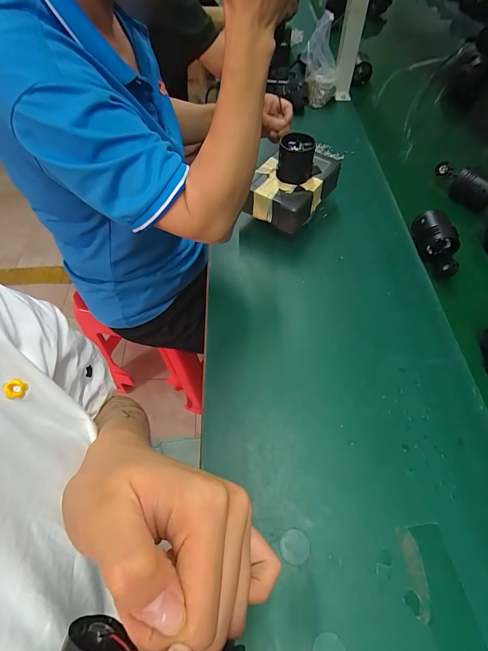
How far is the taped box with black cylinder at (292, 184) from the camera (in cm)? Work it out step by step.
Edges: (313, 138), (250, 215)
Physical size: about 16.8 cm
Size in the image = sqrt((313 - 250)^2 + (215 - 138)^2) = 99 px
Focal length: about 330 px
Depth = focal length * physical size / size in the image = 330 * 16.8 / 99 = 56.0 cm
